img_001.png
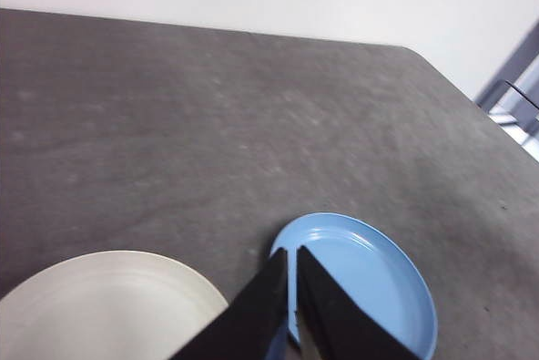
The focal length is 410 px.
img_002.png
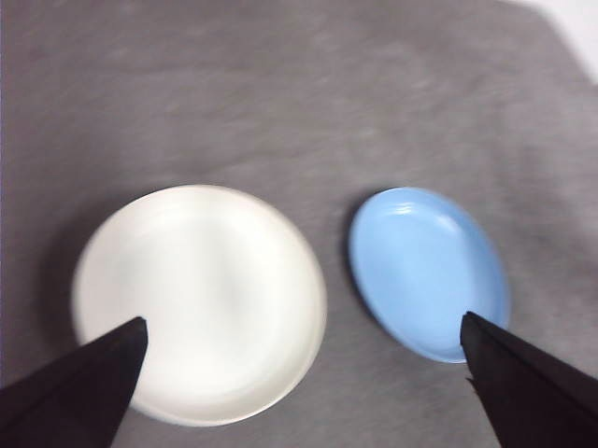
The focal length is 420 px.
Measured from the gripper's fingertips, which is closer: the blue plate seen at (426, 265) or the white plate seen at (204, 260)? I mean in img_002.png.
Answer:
The white plate
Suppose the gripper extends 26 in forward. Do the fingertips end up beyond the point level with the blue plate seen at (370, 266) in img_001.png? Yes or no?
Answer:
Yes
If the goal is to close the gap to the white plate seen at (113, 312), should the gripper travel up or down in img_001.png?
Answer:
Down
